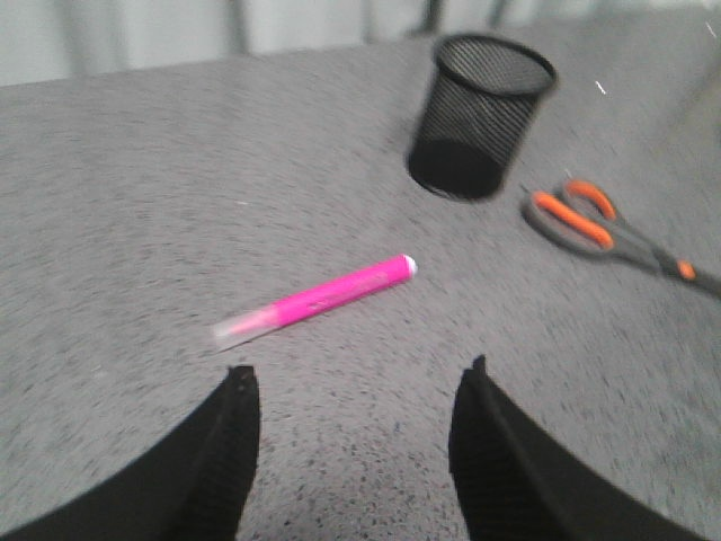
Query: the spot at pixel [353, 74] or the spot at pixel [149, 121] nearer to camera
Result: In the depth comparison of the spot at pixel [353, 74] and the spot at pixel [149, 121], the closer one is the spot at pixel [149, 121].
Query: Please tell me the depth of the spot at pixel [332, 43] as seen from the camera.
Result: The camera sees the spot at pixel [332, 43] at a depth of 0.580 meters.
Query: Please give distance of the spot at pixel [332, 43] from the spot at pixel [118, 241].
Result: The real-world distance between the spot at pixel [332, 43] and the spot at pixel [118, 241] is approximately 0.334 meters.
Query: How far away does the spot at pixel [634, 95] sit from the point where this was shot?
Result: The range from the camera to the spot at pixel [634, 95] is 0.587 meters.
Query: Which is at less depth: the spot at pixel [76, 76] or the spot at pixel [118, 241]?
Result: Between the spot at pixel [76, 76] and the spot at pixel [118, 241], the one that comes first in depth is the spot at pixel [118, 241].
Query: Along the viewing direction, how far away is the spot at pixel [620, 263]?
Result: The image puts the spot at pixel [620, 263] at a depth of 0.398 meters.
